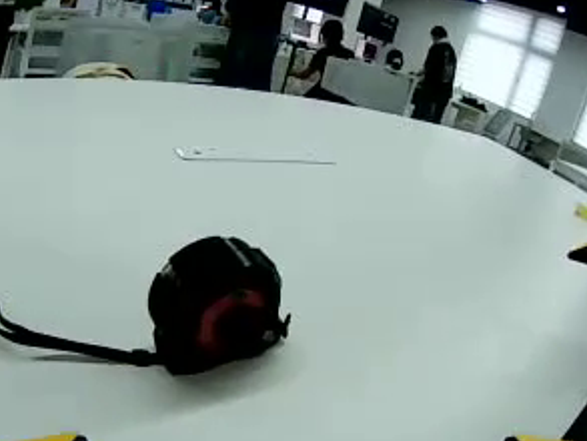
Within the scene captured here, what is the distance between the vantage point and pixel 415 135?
136.6 cm

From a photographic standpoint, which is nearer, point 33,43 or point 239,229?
point 239,229

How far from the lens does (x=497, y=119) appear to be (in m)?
5.114

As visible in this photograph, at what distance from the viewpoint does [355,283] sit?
419 mm

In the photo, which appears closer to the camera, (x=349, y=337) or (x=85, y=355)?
(x=85, y=355)

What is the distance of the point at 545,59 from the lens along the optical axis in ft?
16.618

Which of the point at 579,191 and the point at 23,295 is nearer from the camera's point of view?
the point at 23,295

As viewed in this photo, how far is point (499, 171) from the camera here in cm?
125.4

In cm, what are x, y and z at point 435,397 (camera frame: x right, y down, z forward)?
(11.0, 13.7, 29.5)

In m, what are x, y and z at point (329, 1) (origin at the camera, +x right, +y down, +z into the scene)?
(0.321, -2.126, 3.694)

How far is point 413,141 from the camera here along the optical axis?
1.243 meters

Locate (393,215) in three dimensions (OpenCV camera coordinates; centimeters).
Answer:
(14.8, -0.8, 61.8)

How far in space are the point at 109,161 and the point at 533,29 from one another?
6.658 m

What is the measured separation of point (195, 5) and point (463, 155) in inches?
222.73

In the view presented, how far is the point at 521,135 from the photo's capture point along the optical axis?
5.010m

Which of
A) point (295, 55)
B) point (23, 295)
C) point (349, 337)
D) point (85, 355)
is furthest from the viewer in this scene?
point (295, 55)

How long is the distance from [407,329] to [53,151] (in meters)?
0.516

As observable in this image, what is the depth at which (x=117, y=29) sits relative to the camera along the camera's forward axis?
3.870 ft

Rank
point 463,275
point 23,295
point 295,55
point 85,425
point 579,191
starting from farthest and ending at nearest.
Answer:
point 295,55, point 579,191, point 463,275, point 23,295, point 85,425

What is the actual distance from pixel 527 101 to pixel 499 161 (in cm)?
484.5

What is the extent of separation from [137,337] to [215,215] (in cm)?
21.8

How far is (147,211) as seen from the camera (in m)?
0.445

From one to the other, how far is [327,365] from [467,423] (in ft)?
0.390
